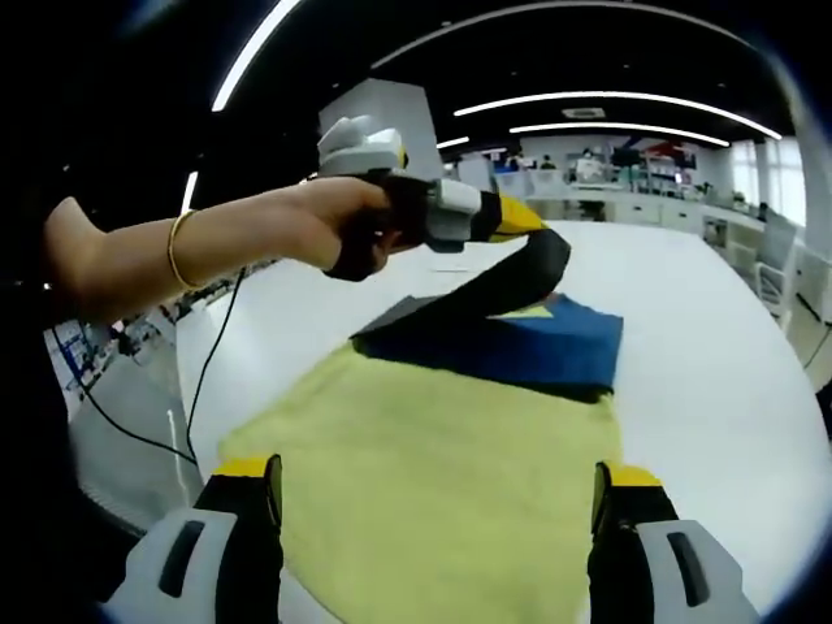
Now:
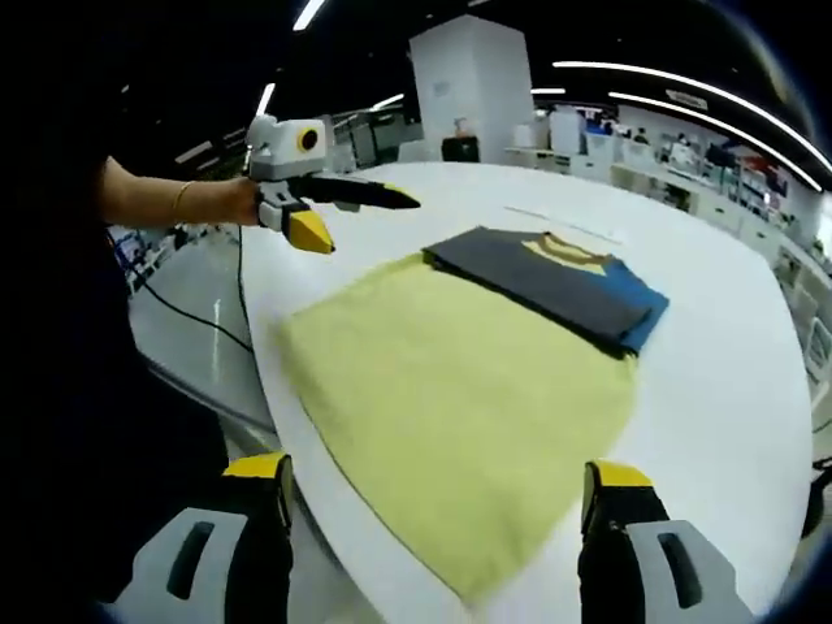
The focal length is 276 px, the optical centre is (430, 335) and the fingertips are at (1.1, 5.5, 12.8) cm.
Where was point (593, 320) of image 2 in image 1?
[553, 369]
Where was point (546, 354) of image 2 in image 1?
[514, 425]
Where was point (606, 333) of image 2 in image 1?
[570, 378]
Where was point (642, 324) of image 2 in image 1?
[605, 354]
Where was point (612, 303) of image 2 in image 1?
[569, 343]
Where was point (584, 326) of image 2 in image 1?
[545, 380]
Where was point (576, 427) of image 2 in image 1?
[567, 494]
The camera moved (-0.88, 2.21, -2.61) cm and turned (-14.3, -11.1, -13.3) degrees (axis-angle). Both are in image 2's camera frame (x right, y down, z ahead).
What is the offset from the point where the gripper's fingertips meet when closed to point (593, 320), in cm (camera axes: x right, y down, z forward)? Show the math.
Same point in image 1: (553, 369)
Lens distortion: too large to triangulate
Depth by eye ≈ 24.6 cm
Right of the camera ≈ 16.5 cm
Down from the camera ≈ -1.5 cm
Offset = (right, down, depth) - fingertips = (16.5, -1.5, 24.6) - (1.1, 5.5, 12.8) = (15.4, -7.0, 11.8) cm
Between the fingers? no
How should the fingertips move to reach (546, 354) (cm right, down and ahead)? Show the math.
Same point in image 1: (514, 425)
Lens distortion: too large to triangulate
Depth by eye ≈ 23.2 cm
Right of the camera ≈ 10.4 cm
Down from the camera ≈ 1.7 cm
Offset = (right, down, depth) - fingertips = (10.4, 1.7, 23.2) - (1.1, 5.5, 12.8) = (9.3, -3.8, 10.4) cm
Between the fingers? no
